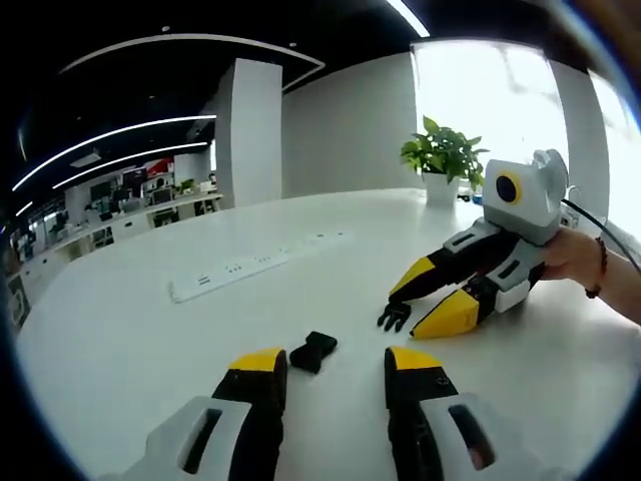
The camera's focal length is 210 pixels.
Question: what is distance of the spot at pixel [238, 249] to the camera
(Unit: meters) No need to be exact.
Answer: From the lens, the spot at pixel [238, 249] is about 0.32 m away.

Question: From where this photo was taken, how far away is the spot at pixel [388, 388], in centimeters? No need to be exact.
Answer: The spot at pixel [388, 388] is at a depth of 9 cm.

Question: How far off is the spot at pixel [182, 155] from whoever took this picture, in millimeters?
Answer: Measured from the camera, the spot at pixel [182, 155] is 4282 mm away.

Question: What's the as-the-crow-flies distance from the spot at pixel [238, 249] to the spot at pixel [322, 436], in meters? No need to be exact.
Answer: Going straight from the spot at pixel [238, 249] to the spot at pixel [322, 436] covers 0.30 m.

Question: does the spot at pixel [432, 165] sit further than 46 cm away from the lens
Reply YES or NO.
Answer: YES.

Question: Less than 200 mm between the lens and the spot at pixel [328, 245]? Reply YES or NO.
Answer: NO.

